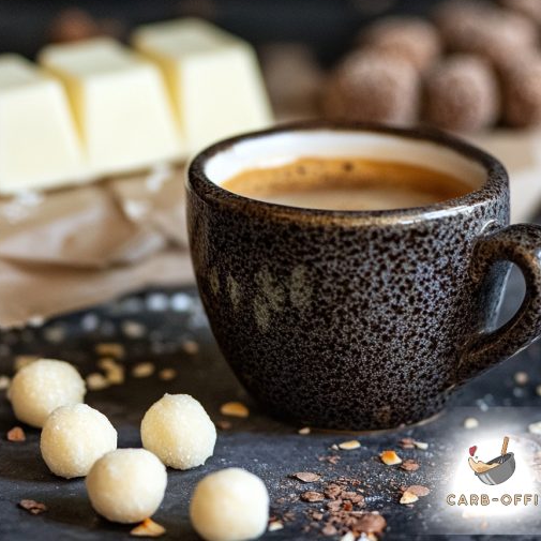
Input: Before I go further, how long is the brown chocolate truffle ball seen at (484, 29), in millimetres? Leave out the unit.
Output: 38
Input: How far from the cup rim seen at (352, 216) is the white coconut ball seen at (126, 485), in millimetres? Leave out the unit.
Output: 78
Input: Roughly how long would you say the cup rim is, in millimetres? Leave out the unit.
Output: 75
